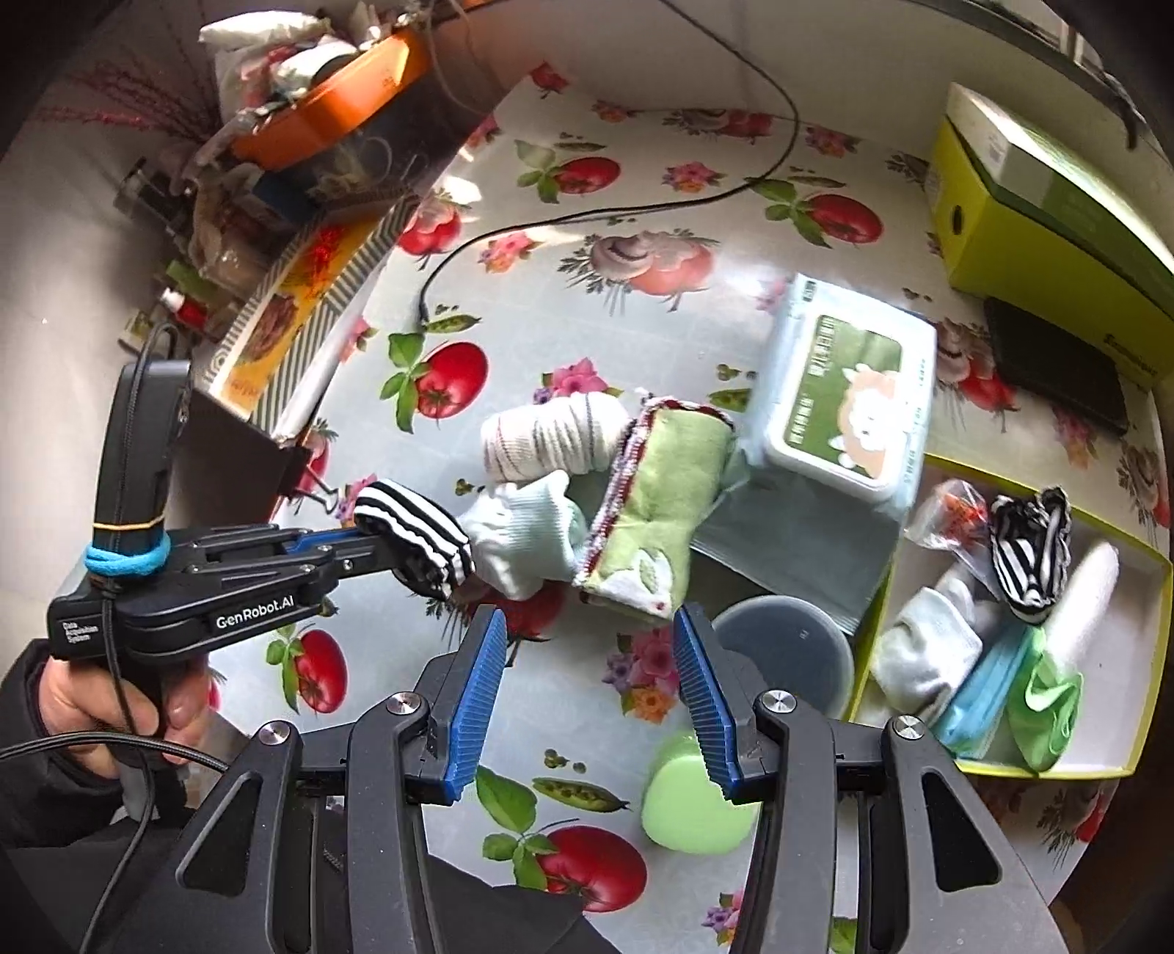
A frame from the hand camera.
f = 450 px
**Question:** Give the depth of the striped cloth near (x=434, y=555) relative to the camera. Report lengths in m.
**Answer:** 0.21 meters

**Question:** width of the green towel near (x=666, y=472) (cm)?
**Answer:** 5 centimeters

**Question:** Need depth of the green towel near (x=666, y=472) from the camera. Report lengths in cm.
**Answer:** 22 centimeters

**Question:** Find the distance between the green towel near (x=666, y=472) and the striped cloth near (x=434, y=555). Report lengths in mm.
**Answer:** 123 millimeters

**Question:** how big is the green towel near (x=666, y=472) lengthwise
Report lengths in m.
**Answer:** 0.11 meters

